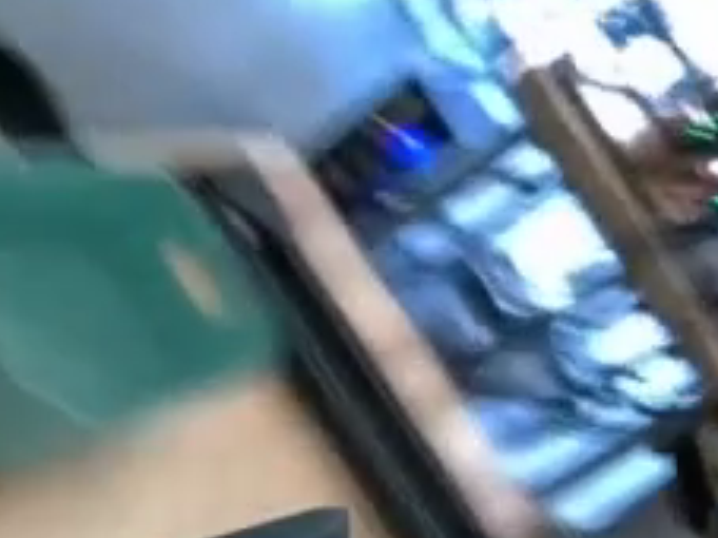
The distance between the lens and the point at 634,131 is 2.04 m.
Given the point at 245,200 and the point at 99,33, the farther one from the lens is the point at 99,33.
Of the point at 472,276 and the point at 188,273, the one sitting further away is the point at 472,276.
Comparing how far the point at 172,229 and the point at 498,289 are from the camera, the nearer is the point at 172,229.
